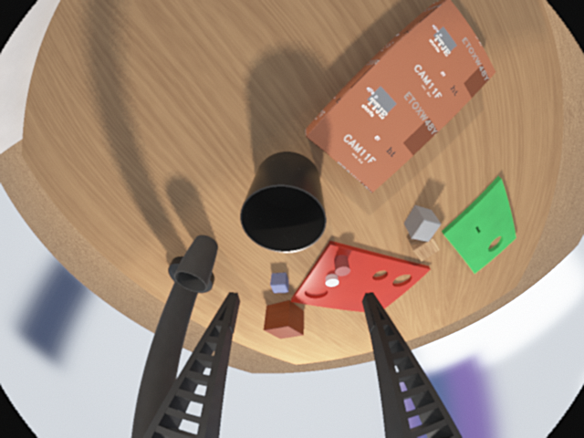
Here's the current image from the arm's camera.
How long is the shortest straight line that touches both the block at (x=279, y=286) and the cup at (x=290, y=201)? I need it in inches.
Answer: 5.0
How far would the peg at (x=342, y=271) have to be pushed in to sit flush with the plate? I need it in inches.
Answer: 0.9
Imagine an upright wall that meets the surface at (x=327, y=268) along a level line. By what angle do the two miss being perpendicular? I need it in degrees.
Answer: 0
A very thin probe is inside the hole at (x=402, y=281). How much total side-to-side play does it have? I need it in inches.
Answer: 1.6
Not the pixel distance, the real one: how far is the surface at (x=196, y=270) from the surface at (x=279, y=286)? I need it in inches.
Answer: 5.2
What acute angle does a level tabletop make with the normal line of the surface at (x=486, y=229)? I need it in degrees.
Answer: 90
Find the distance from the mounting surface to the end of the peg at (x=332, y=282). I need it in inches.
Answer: 0.4
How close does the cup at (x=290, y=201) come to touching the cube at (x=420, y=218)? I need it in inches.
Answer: 5.1
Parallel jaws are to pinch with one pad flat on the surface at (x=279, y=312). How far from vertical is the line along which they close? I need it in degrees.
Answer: 90
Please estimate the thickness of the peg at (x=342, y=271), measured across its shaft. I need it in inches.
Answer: 0.8
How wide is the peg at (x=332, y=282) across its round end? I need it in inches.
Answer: 0.8
